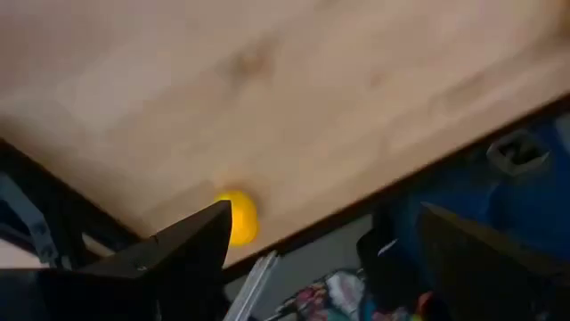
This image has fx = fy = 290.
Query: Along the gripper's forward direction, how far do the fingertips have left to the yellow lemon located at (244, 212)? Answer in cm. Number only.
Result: 16.6
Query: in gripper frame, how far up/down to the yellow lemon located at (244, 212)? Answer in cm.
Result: 9.4 down
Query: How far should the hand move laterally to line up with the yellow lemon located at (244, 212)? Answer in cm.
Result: 5.5 to the left
